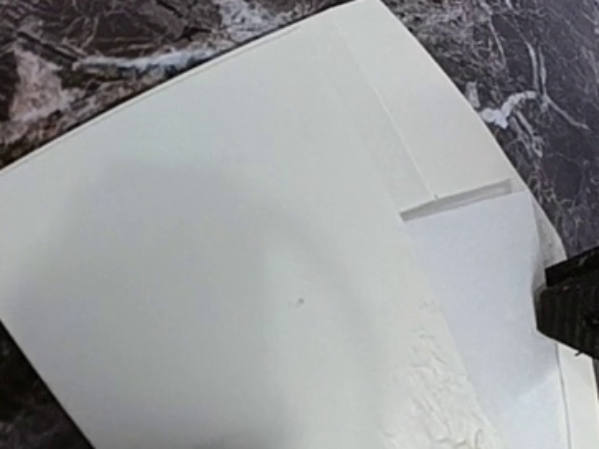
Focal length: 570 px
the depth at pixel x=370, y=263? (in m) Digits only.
0.133
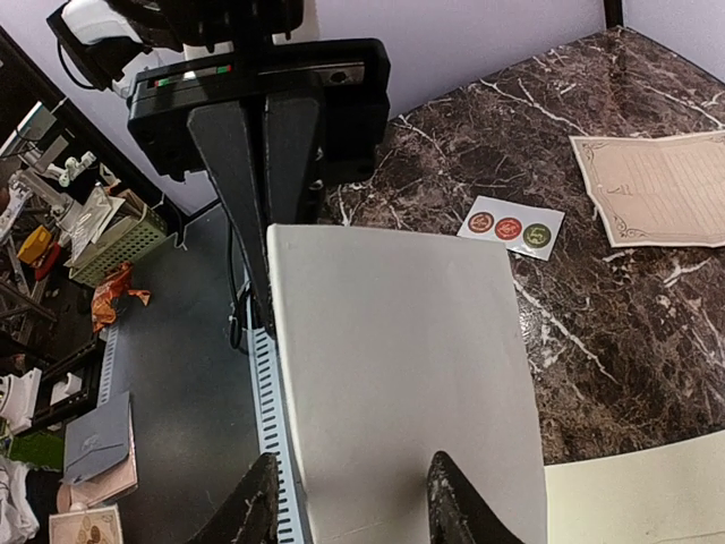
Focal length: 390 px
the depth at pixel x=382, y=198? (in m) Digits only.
0.539
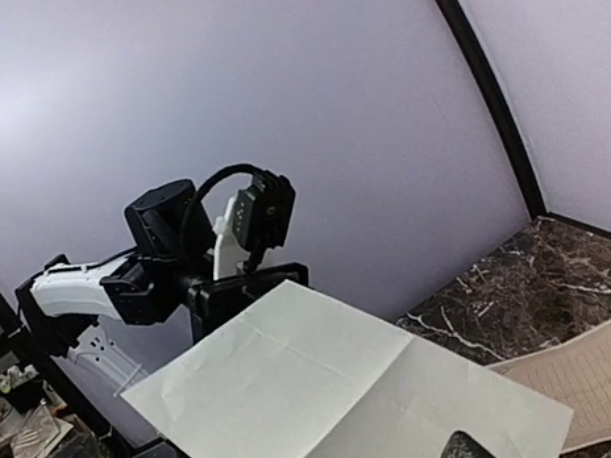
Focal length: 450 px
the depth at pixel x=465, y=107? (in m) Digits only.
0.822
